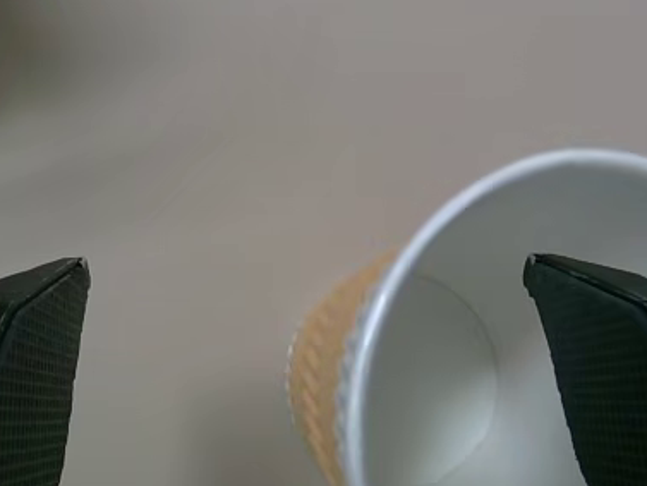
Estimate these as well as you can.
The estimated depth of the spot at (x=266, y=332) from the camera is 165 mm.
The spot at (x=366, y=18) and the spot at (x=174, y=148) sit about 66 mm from each other.
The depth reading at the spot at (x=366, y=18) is 187 mm.
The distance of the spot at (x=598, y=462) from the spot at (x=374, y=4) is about 137 mm.
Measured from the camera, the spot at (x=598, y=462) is 91 mm away.
